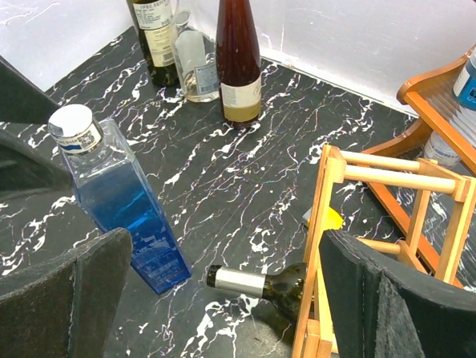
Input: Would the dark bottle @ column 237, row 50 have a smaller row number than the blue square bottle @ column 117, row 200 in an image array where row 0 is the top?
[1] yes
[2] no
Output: [1]
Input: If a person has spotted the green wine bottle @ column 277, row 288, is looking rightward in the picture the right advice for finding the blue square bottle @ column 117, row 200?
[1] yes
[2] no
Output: [2]
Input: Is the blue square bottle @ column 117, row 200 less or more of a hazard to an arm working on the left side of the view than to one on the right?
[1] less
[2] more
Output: [2]
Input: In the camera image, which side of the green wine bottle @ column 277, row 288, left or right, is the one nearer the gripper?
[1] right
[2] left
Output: [2]
